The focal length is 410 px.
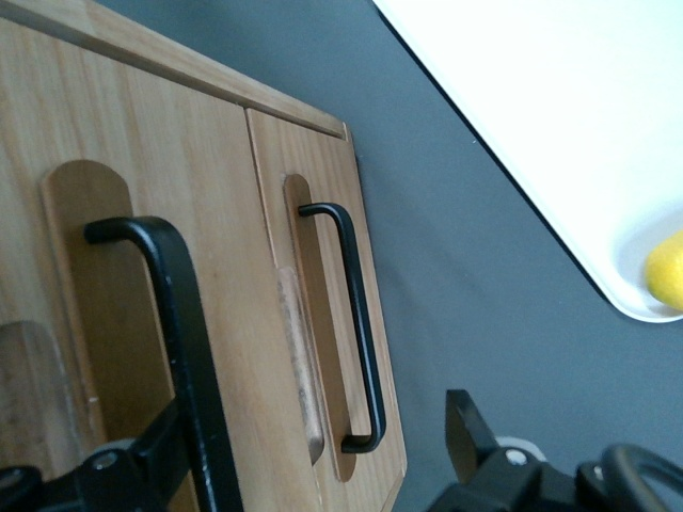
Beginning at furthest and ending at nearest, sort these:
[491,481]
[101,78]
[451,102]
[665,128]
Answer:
[451,102] > [665,128] > [101,78] > [491,481]

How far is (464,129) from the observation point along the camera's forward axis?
13.72 inches

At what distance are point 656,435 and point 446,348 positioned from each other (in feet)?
0.570

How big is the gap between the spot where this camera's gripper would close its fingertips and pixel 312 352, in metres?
0.109

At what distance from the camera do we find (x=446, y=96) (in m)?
0.349

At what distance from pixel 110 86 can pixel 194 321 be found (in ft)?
0.320

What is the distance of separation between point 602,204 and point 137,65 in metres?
0.320

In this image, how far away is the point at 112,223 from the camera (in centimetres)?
12.9

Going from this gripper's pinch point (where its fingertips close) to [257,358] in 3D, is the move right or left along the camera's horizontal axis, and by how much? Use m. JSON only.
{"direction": "left", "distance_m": 0.036}

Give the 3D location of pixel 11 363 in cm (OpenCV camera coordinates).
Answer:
(-9.5, 3.0, 11.6)

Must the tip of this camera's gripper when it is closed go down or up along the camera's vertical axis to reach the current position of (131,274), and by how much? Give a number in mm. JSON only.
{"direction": "up", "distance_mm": 47}

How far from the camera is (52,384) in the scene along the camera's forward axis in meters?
0.123

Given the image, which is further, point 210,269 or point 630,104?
point 630,104

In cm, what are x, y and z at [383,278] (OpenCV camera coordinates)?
(3.5, 2.2, 39.5)

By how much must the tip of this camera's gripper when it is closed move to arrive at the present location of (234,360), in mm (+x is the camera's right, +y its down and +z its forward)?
(-44, -4, 41)

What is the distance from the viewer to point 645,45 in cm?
29.1

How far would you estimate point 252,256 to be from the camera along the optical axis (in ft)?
0.725

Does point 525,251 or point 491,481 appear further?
point 525,251

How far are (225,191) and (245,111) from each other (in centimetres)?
5.9

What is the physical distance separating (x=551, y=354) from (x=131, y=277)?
328 mm

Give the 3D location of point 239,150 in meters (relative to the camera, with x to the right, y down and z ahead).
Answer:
(-0.058, -0.057, 0.223)

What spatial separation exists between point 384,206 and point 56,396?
30.2 centimetres

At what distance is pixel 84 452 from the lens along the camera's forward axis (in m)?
0.126

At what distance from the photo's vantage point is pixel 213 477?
0.127 meters

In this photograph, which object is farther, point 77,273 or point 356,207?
point 356,207

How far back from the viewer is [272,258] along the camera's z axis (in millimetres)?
240

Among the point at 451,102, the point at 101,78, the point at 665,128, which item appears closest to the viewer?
the point at 101,78
